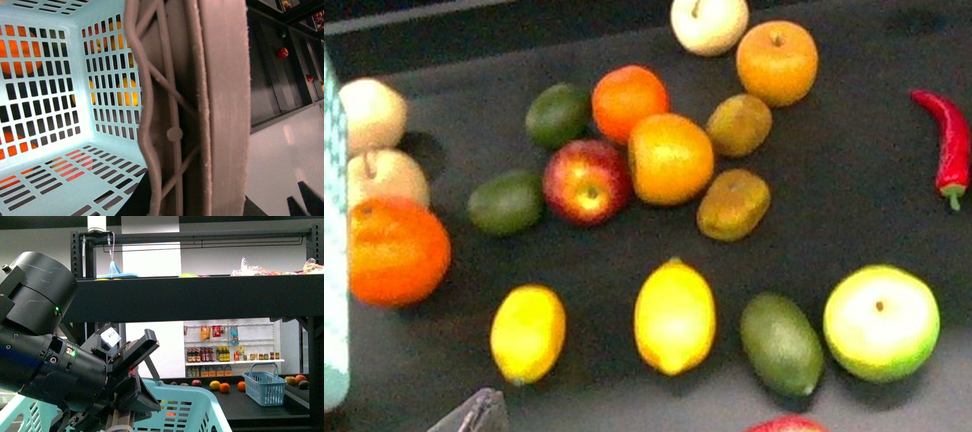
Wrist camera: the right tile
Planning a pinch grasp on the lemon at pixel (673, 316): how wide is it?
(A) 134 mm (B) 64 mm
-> B
